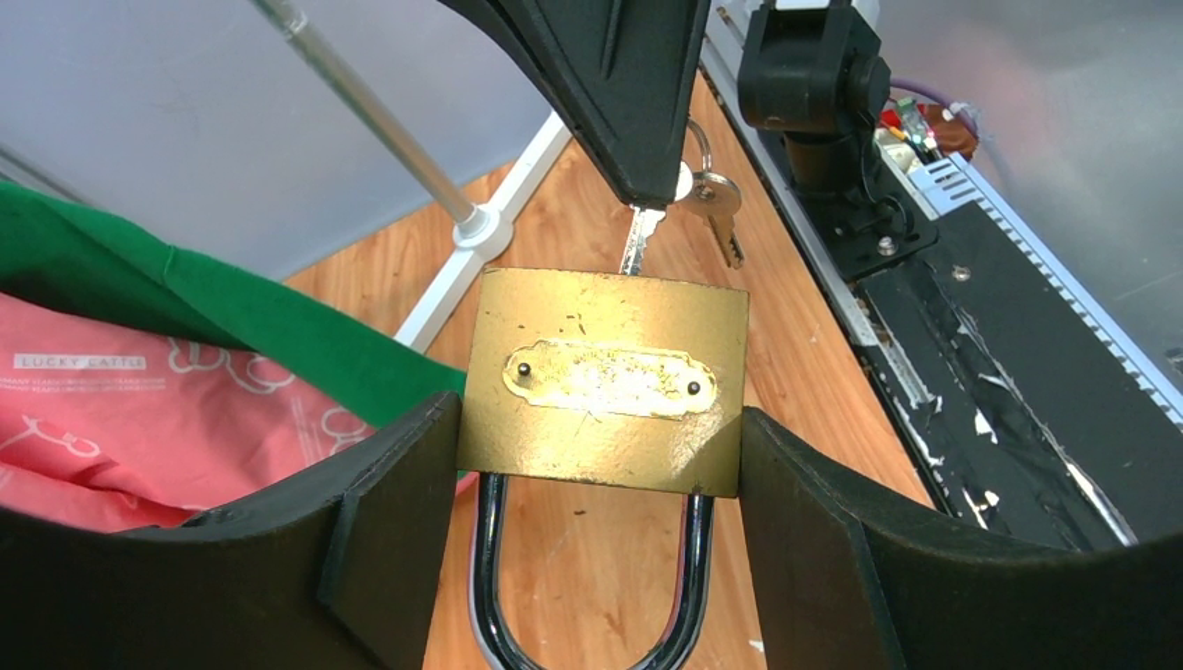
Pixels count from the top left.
In this image, the depth of the brass padlock is roughly 14 centimeters.
The real-world width of the brass padlock is close to 6 centimeters.
A string stretched from the key @ (712, 201) to the brass padlock @ (606, 363) would measure 7 centimeters.
Relative to the camera, the key @ (712, 201) sits at a depth of 18 centimeters.
